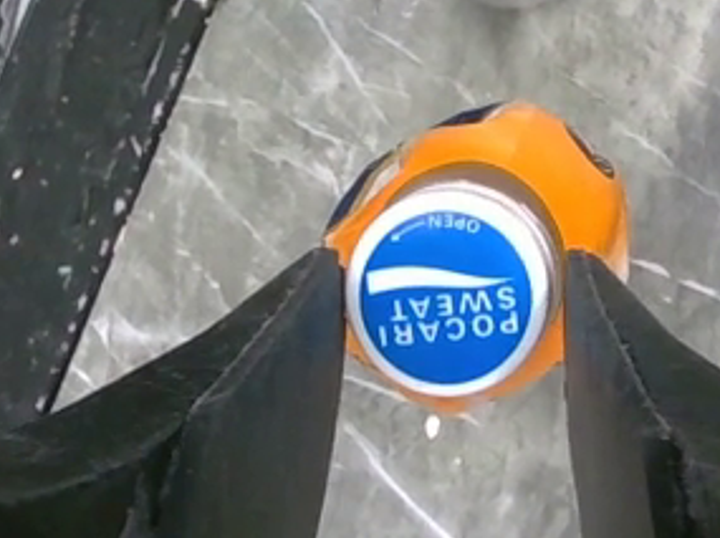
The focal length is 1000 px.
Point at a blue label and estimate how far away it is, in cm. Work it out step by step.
Pixel: (445, 291)
Edges: (385, 238), (506, 360)
Span in pixels = √((506 − 385)² + (360 − 238)²) = 172 px
Actual span ≈ 2.4 cm
Depth = focal length × actual span ÷ span in pixels = 1000 × 2.4 ÷ 172 = 14.0 cm
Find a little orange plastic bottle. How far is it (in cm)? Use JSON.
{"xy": [456, 228], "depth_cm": 14.0}
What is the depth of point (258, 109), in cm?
36.4
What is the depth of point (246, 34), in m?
0.364
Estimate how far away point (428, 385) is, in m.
0.140
